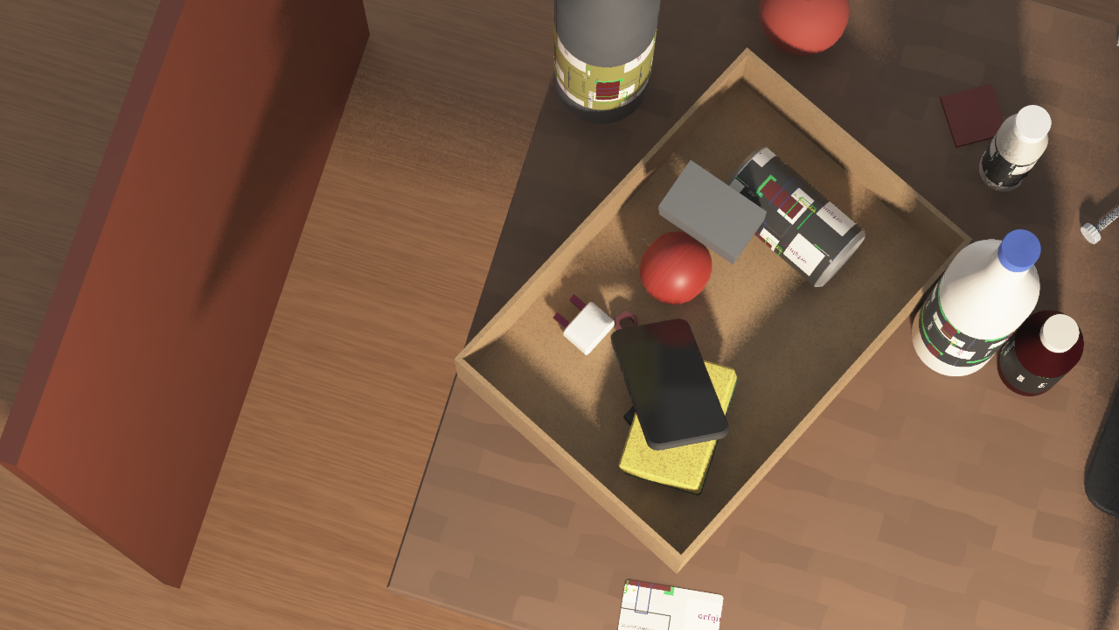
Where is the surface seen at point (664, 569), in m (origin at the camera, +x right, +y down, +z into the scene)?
(0.092, 0.221, 2.037)

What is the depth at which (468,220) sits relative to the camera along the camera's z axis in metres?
2.820

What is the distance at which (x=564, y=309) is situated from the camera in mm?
2086

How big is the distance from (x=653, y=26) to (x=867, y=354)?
33.6 centimetres

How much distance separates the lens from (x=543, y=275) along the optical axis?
79.88 inches

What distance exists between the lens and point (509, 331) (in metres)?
2.081

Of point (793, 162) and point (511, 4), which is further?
point (511, 4)

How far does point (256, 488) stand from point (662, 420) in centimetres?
90.6

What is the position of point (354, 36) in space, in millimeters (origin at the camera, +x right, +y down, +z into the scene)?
(-243, -330, 2776)

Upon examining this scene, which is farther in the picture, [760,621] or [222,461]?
[222,461]

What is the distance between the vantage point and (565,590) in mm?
2032

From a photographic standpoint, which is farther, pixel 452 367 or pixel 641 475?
pixel 452 367

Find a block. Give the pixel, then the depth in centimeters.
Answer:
(712,212), 199.3 centimeters

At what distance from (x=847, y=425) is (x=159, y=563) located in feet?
2.837

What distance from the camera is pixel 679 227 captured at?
2042 mm

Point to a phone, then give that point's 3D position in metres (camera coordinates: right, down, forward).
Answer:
(669, 384), at (0.093, 0.059, 1.992)

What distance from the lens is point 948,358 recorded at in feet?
6.627

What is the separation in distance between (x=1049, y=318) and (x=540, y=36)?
3.526 feet

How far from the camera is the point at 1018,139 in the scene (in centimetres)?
200.2
